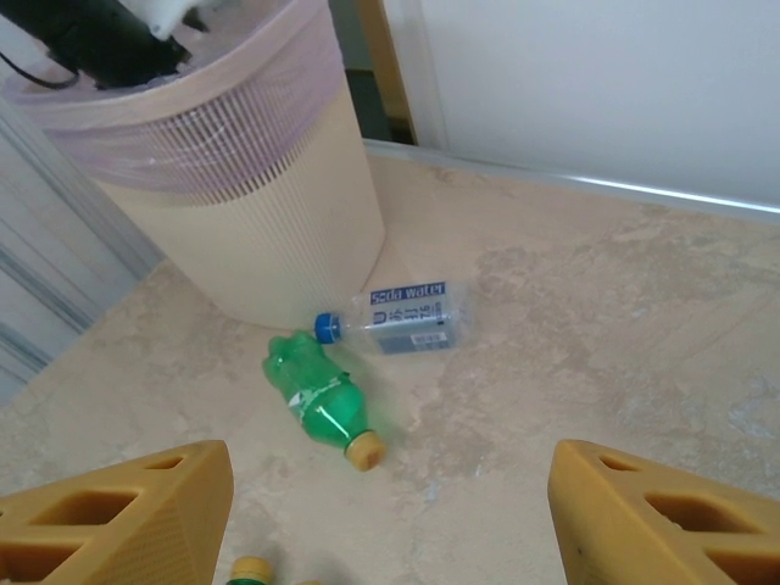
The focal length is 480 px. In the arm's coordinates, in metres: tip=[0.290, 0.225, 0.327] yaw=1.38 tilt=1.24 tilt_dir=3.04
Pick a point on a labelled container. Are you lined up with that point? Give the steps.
Labelled container: pixel (234, 157)
Going straight down, the gripper lands: below the image
Error right in the image ≈ -0.146 m
Error up in the image ≈ 0.288 m
Image right, in the arm's axes = (cos(yaw), sin(yaw)) = (cos(1.38), sin(1.38)) = (0.190, 0.982)
Image up, in the arm's axes = (-sin(yaw), cos(yaw)) = (-0.982, 0.190)
Move = error right × image right + error up × image up = -0.146 × (0.190, 0.982) + 0.288 × (-0.982, 0.190) = (-0.311, -0.089) m
Goal = tip + move = (0.290, 0.225) + (-0.311, -0.089) = (-0.021, 0.136) m
Length of the move = √((-0.311)² + (-0.089)²) = 0.323 m
Lined up (within 0.02 m)? 0.323 ≥ 0.02, so no
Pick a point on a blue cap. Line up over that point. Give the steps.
Blue cap: pixel (326, 323)
Going straight down, the gripper lands: below the image
Error right in the image ≈ -0.140 m
Error up in the image ≈ 0.275 m
Image right, in the arm's axes = (cos(yaw), sin(yaw)) = (cos(1.38), sin(1.38)) = (0.190, 0.982)
Image up, in the arm's axes = (-sin(yaw), cos(yaw)) = (-0.982, 0.190)
Move = error right × image right + error up × image up = -0.140 × (0.190, 0.982) + 0.275 × (-0.982, 0.190) = (-0.297, -0.085) m
Goal = tip + move = (0.290, 0.225) + (-0.297, -0.085) = (-0.007, 0.140) m
Length of the move = √((-0.297)² + (-0.085)²) = 0.309 m
Already lined up (within 0.02 m)? 0.309 ≥ 0.02, so no
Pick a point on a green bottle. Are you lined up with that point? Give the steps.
Green bottle: pixel (323, 399)
Going straight down, the gripper lands: below the image
Error right in the image ≈ -0.127 m
Error up in the image ≈ 0.177 m
Image right, in the arm's axes = (cos(yaw), sin(yaw)) = (cos(1.38), sin(1.38)) = (0.190, 0.982)
Image up, in the arm's axes = (-sin(yaw), cos(yaw)) = (-0.982, 0.190)
Move = error right × image right + error up × image up = -0.127 × (0.190, 0.982) + 0.177 × (-0.982, 0.190) = (-0.198, -0.091) m
Goal = tip + move = (0.290, 0.225) + (-0.198, -0.091) = (0.092, 0.134) m
Length of the move = √((-0.198)² + (-0.091)²) = 0.218 m
Lined up (within 0.02 m)? 0.218 ≥ 0.02, so no
